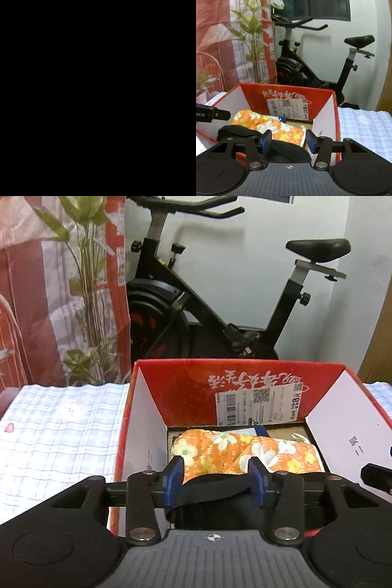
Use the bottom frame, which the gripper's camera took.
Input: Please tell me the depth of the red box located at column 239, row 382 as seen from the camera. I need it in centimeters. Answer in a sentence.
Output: The red box located at column 239, row 382 lies at roughly 32.3 centimeters from the camera.
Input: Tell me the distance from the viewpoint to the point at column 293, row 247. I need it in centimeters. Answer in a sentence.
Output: The distance from the camera to the point at column 293, row 247 is 72.4 centimeters.
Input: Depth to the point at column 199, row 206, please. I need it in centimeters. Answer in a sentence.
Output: From where the picture was taken, the point at column 199, row 206 is about 55.4 centimeters away.
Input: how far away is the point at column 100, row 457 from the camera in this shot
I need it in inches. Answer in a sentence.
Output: The distance from the camera to the point at column 100, row 457 is 13.1 inches.
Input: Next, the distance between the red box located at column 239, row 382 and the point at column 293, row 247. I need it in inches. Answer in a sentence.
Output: The estimated distance from the point at column 293, row 247 to the red box located at column 239, row 382 is 28.1 inches.
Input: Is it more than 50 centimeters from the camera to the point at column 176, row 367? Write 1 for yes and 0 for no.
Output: 0
